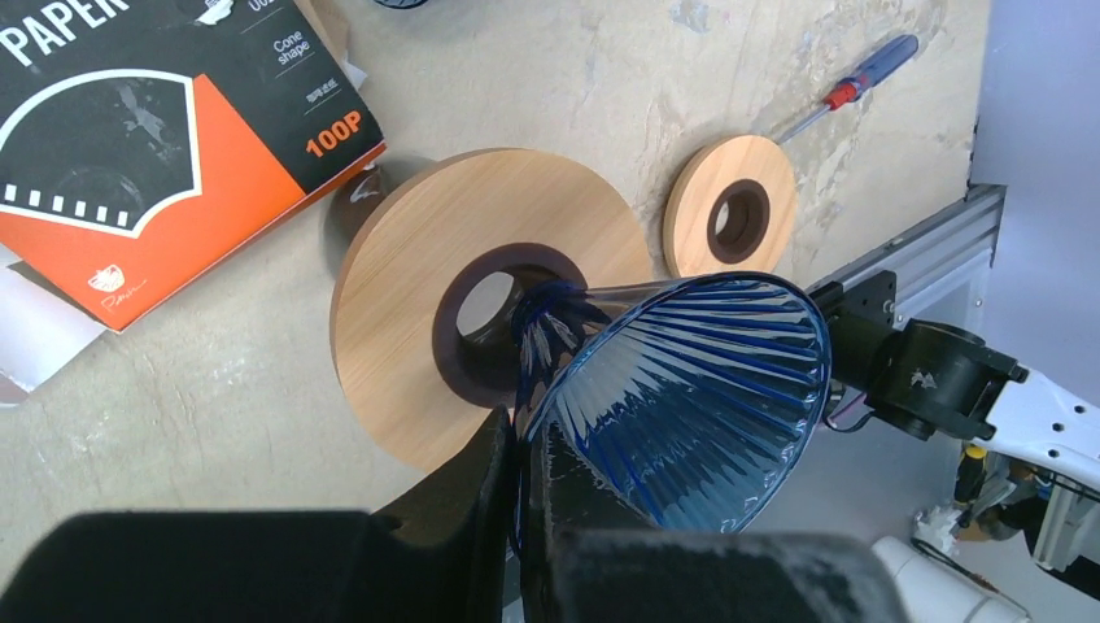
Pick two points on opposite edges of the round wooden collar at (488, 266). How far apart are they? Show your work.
Real span ~ 10.7 cm
Edge pixels: (347, 396), (592, 171)
Apparent span = sqrt((592 - 347)**2 + (396 - 171)**2) = 333 px
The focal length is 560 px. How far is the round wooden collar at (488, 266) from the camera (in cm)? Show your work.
Distance from the camera = focal length * real span / apparent span = 560 * 10.7 / 333 = 18.0 cm
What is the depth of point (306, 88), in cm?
21.4
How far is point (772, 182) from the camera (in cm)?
40.2
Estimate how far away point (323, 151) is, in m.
0.225
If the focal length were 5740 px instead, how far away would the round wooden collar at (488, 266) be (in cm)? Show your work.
Distance from the camera = focal length * real span / apparent span = 5740 * 10.7 / 333 = 184.4 cm
